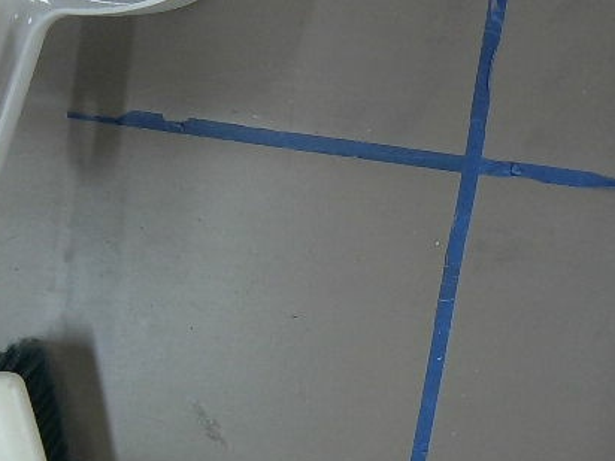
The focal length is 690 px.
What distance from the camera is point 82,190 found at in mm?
444

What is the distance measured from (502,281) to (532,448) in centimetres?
11.3

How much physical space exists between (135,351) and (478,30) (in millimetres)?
293

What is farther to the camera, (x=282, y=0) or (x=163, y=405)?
(x=163, y=405)

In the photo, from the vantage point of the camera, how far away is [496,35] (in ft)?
1.35

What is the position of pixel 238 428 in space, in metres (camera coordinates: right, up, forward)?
(-0.046, -0.132, 0.455)

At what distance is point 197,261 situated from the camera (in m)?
0.44

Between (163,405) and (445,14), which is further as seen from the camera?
(163,405)

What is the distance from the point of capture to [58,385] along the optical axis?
18.18 inches

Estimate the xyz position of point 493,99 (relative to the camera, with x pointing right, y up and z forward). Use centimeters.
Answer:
(11.0, 7.8, 41.7)

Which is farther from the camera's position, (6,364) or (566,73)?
(6,364)

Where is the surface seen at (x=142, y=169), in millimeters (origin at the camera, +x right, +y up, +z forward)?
(-103, 38, 439)

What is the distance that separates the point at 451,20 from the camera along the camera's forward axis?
1.355 feet

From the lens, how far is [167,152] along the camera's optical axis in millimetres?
437

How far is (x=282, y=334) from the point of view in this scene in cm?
44.5

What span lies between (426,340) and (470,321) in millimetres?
31

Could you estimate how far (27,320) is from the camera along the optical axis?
0.46 metres

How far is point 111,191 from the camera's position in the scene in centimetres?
44.3

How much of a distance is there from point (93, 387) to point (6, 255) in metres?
0.10

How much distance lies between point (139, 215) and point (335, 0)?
0.18 m

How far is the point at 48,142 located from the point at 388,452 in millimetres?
295
